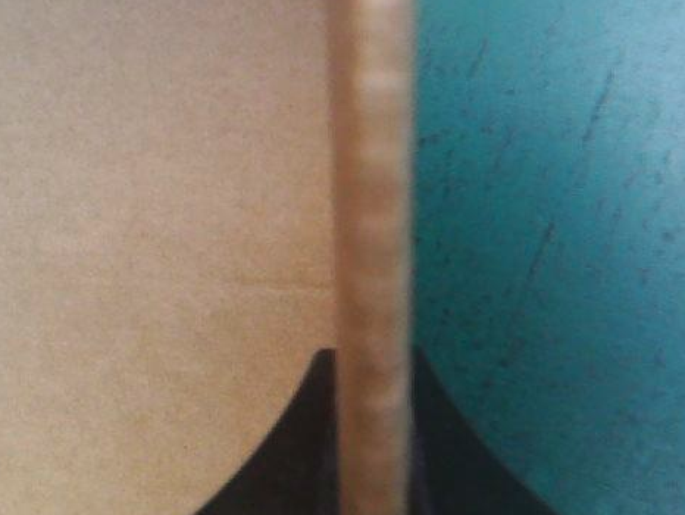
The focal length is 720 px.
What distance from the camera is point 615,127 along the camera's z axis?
243 millimetres

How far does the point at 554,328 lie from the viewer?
0.819 feet

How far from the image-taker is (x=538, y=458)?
251mm

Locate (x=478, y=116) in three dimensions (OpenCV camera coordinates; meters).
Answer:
(0.050, -0.052, 0.264)

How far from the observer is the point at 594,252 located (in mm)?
245

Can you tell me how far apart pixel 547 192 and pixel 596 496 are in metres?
0.102

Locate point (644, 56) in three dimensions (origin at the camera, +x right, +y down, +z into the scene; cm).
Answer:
(10.1, -6.7, 23.9)

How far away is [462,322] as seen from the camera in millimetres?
264

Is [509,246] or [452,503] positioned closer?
[452,503]

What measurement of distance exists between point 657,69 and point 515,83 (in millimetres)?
47

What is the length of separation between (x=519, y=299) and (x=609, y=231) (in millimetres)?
38

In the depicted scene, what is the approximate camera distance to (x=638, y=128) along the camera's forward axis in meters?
0.240

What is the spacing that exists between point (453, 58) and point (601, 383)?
127 mm

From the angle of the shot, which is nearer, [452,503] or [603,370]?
[452,503]

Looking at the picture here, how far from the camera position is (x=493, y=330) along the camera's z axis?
10.21 inches

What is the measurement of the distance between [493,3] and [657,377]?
142 millimetres

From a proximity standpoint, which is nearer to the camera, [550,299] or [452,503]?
[452,503]

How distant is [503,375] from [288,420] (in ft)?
0.573

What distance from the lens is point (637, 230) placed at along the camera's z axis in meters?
0.239

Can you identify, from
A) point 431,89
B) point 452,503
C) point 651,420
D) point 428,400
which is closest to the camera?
point 452,503

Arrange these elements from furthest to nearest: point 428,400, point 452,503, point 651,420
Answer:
1. point 651,420
2. point 428,400
3. point 452,503

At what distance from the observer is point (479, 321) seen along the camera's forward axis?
261 millimetres

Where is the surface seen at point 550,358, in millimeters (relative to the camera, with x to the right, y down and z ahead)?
(71, 34, 250)
